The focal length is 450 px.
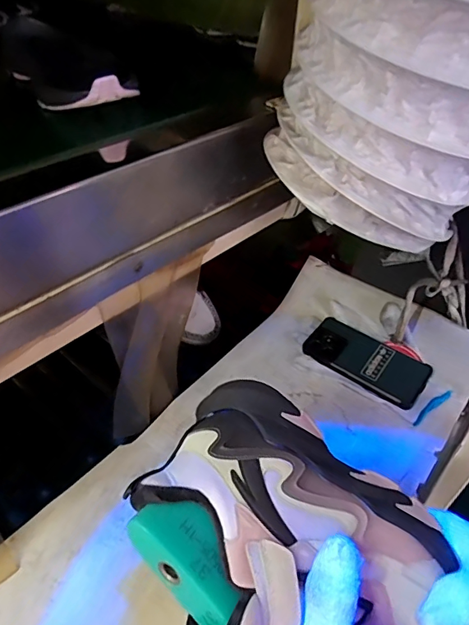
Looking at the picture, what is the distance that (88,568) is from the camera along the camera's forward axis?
441 millimetres

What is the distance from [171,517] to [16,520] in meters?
0.333

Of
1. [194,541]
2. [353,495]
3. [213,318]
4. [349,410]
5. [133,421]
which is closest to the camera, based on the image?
[194,541]

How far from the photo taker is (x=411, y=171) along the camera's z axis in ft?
1.197

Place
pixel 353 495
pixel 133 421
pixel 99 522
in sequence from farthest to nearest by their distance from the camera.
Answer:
pixel 133 421, pixel 99 522, pixel 353 495

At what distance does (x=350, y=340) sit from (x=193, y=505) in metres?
0.421

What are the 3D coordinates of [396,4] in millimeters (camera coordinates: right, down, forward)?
(106, -201, 291)

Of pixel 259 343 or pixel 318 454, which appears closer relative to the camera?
pixel 318 454

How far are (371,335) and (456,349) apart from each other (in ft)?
0.390

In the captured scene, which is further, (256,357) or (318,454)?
(256,357)

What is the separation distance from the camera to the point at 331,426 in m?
0.556

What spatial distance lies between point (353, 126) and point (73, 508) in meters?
0.466

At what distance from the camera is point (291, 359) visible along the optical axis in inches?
25.19

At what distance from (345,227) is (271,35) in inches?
9.65

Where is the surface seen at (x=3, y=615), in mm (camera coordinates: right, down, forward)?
(-213, 279, 411)

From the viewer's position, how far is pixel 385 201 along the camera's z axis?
390mm

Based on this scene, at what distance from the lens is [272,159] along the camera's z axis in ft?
1.378

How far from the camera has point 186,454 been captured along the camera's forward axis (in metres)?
0.312

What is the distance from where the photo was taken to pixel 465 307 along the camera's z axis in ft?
1.812

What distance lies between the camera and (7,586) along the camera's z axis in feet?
1.393

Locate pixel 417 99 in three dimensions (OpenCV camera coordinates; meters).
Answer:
(0.133, -0.155, 0.325)

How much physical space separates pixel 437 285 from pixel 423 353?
0.443ft

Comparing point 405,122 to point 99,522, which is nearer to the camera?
point 405,122
